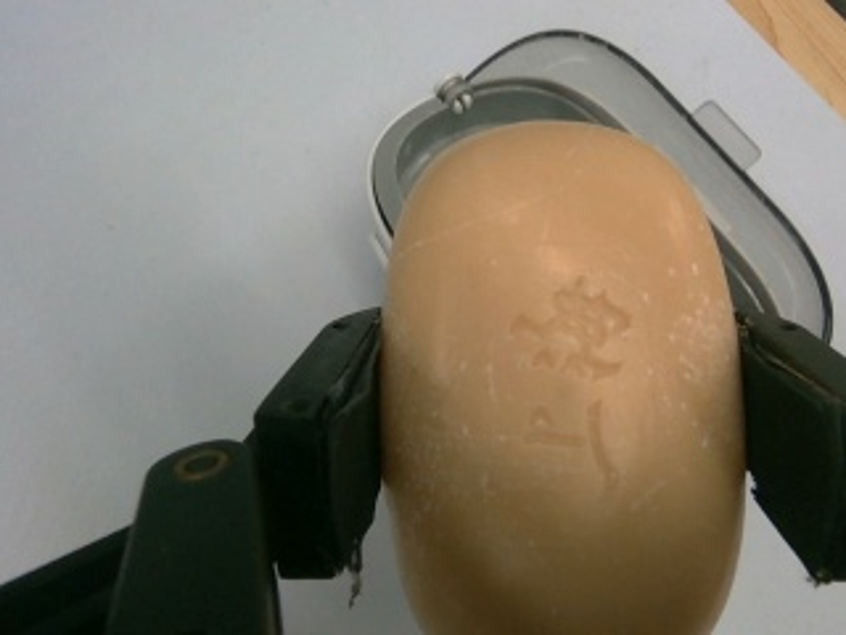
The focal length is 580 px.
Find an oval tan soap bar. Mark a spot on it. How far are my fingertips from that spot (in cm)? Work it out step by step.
Where the fingertips would meet: pixel (554, 350), depth ≈ 11.2 cm
Oval tan soap bar: pixel (561, 411), depth ≈ 6.8 cm
Forward = object depth - fingertip depth = 6.8 - 11.2 = -4.4 cm
Right of the fingertips ≈ -0.3 cm
Down from the fingertips ≈ 0.5 cm
Total distance = sqrt(forward^2 + right^2 + down^2) = sqrt((-4.4)^2 + (-0.3)^2 + 0.5^2) = 4.4 cm
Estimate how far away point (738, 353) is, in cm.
8.2
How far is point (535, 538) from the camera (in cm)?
6.8
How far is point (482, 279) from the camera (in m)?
0.073
